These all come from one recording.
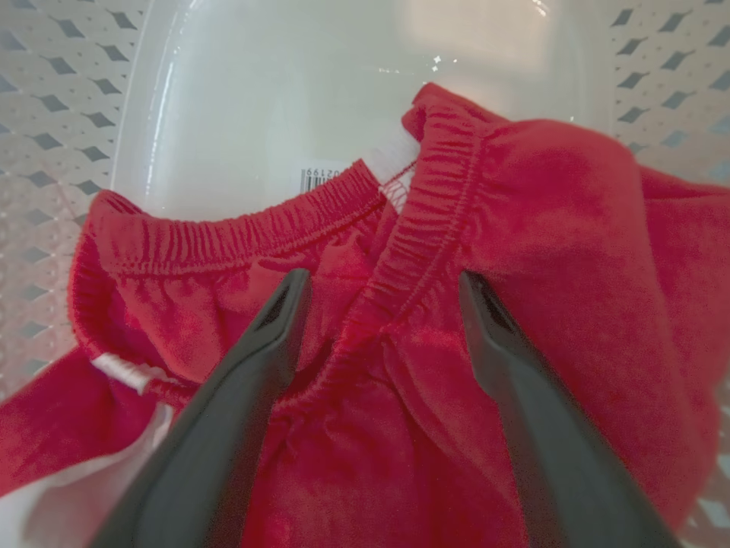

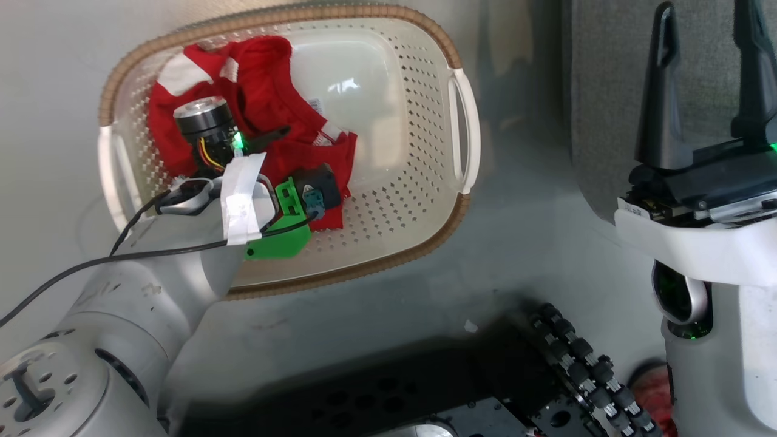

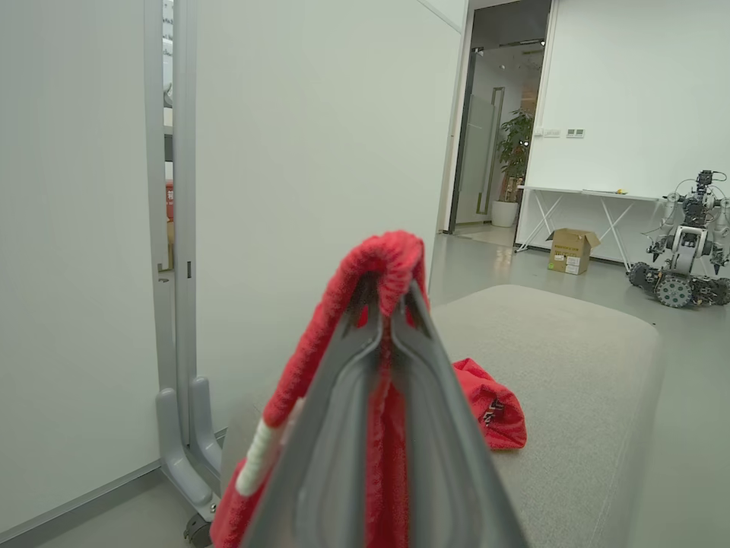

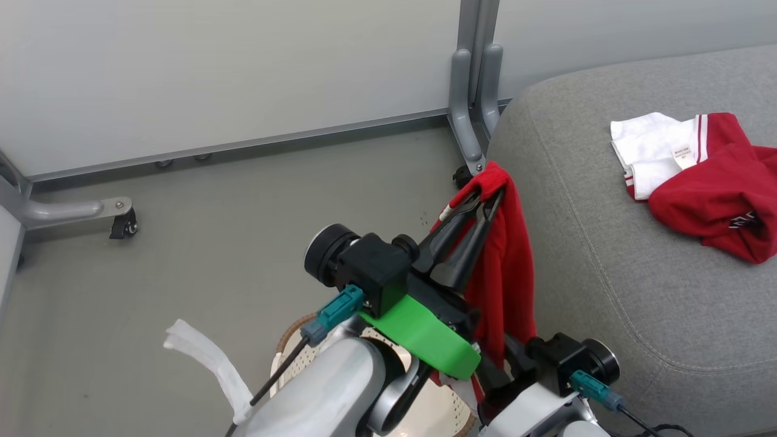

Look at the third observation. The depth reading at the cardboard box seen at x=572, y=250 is three hundred eighteen centimetres.
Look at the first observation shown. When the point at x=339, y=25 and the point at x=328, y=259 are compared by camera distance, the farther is the point at x=339, y=25.
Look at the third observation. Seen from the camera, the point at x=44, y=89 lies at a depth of fifty-two centimetres.
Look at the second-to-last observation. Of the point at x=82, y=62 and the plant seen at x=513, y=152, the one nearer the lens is the point at x=82, y=62.
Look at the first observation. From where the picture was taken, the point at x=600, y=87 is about fifteen centimetres away.
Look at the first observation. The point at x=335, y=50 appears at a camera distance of fifteen centimetres.
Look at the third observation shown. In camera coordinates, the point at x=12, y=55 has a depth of forty-eight centimetres.
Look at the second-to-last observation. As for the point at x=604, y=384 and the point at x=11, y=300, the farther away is the point at x=604, y=384.
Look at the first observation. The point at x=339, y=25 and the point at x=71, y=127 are eleven centimetres apart.
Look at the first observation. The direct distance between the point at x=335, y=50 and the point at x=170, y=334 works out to thirteen centimetres.
